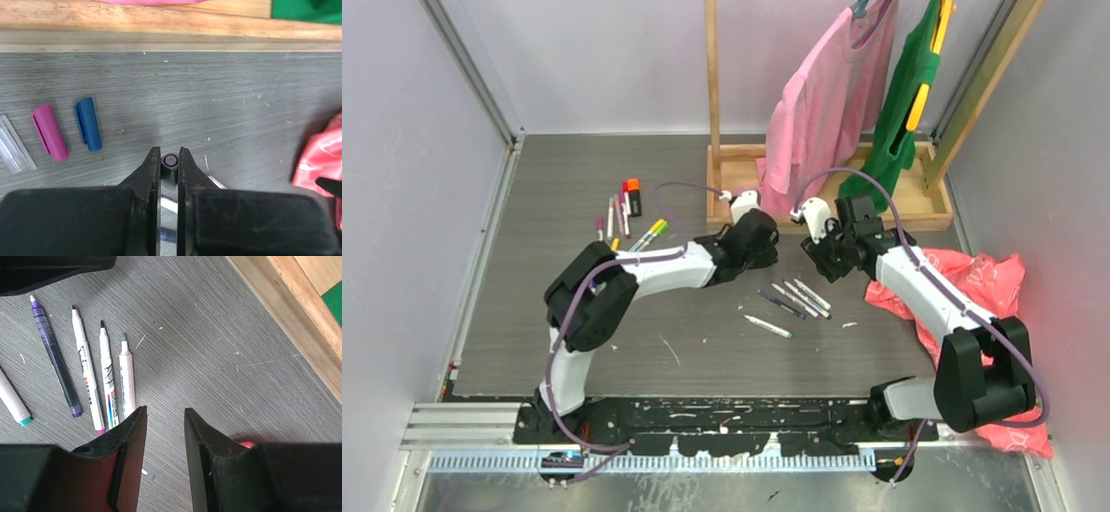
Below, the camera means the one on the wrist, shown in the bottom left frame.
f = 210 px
Q1. Is the purple pen @ (53, 357) beyond where the jaws end up after a 12 cm advance along their pointing direction?
A1. no

Q2. Which direction and how far sideways to align the fingertips with the purple pen @ (53, 357)?
A2. left by 10.6 cm

